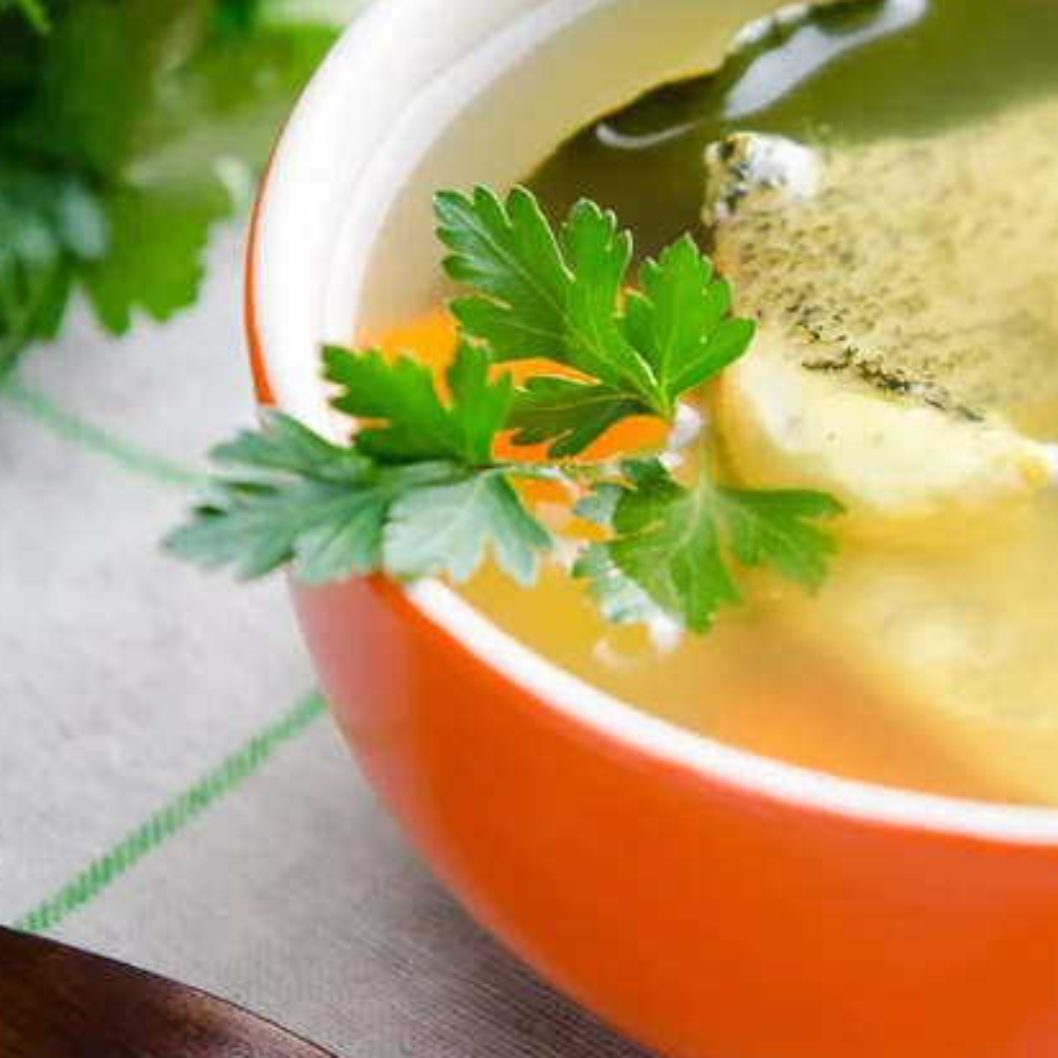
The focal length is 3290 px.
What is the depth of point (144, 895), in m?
0.306
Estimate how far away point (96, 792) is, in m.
0.317
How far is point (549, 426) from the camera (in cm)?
27.4
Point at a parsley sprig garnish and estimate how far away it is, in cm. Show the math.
Pixel: (482, 418)
Opposite edges: (216, 475), (831, 500)
Apparent size = sqrt((831 - 216)^2 + (500 - 475)^2) = 616 px
Physical size ≈ 5.0 cm
Distance from the camera = focal length * physical size / apparent size = 3290 * 5.0 / 616 = 26.7 cm
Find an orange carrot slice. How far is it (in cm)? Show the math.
Pixel: (441, 349)
Opposite edges: (388, 329), (659, 447)
Apparent size = sqrt((659 - 388)^2 + (447 - 329)^2) = 296 px
Physical size ≈ 2.6 cm
Distance from the camera = focal length * physical size / apparent size = 3290 * 2.6 / 296 = 28.9 cm
